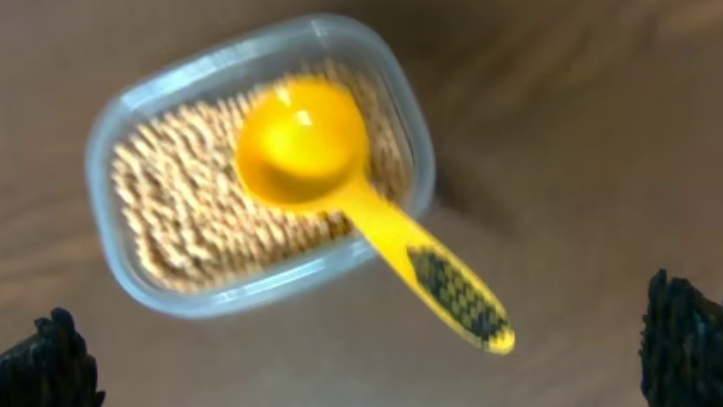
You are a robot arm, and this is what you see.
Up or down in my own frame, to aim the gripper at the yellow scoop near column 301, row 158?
Down
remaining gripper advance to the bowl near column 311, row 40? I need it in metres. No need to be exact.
0.20 m
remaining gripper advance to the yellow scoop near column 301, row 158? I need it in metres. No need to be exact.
0.17 m
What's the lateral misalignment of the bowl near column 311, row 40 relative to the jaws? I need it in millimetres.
Left: 18 mm
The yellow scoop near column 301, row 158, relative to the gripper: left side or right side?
Left
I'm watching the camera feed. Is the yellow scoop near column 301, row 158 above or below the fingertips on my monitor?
Above
